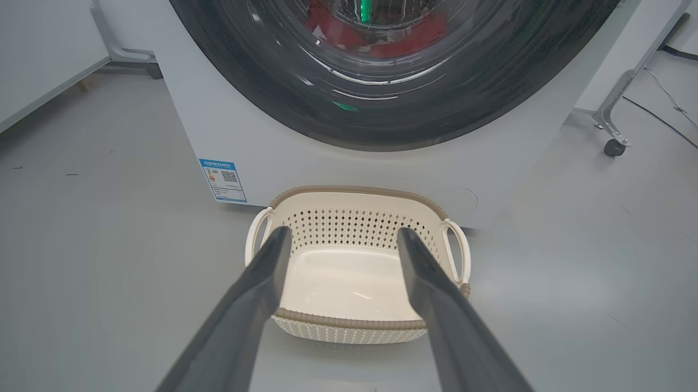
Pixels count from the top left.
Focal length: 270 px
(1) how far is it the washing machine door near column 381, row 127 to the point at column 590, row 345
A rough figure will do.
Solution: 50 centimeters
